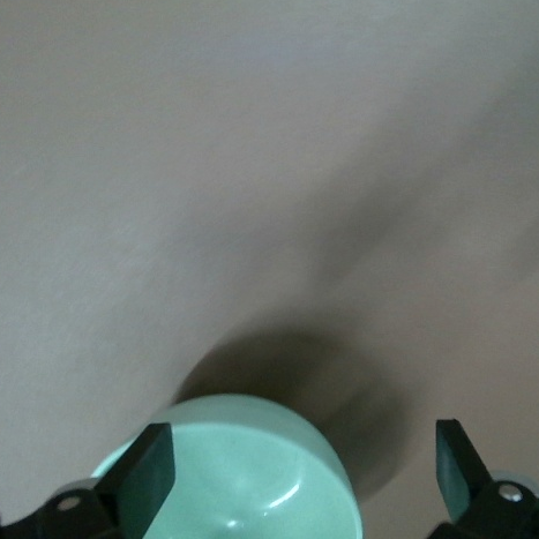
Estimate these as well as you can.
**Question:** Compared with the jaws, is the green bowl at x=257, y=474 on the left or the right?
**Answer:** left

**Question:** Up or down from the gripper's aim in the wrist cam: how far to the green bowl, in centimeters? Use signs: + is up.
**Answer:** -5.9

